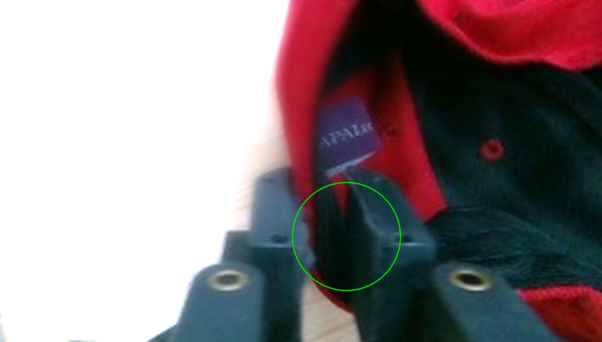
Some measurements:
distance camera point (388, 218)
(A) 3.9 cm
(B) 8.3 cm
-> (B) 8.3 cm
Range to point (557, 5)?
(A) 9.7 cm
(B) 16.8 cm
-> (B) 16.8 cm
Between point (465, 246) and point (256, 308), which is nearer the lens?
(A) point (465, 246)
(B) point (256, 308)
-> (B) point (256, 308)
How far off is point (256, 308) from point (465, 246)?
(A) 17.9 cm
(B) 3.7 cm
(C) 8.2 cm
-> (C) 8.2 cm
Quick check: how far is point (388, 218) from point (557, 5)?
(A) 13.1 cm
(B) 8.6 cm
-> (A) 13.1 cm
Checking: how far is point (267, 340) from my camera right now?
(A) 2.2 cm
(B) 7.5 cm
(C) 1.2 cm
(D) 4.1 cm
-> (B) 7.5 cm
